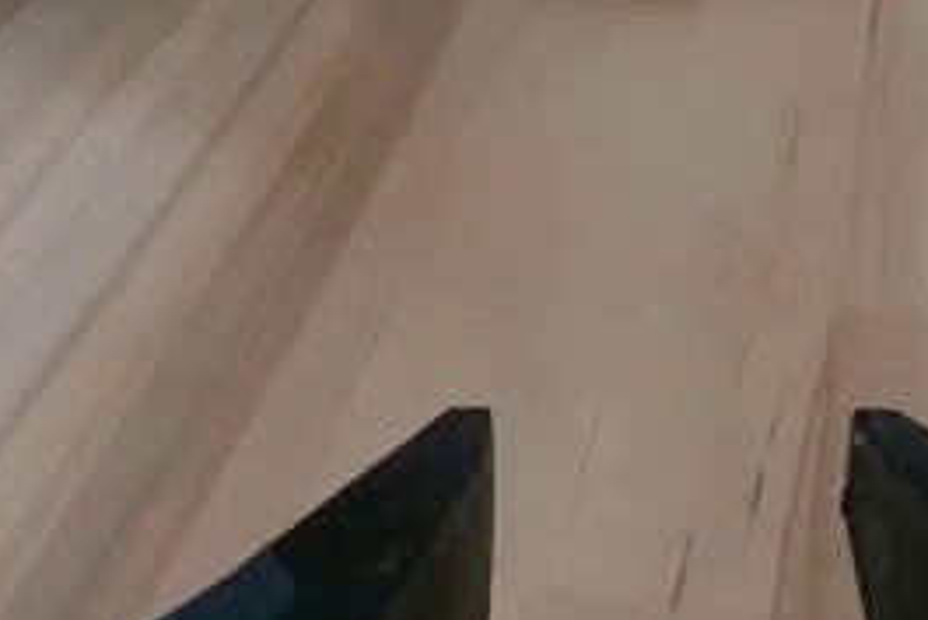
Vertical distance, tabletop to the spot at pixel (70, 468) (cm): 0.0
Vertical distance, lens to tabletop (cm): 17.8
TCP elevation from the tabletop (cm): 8.5
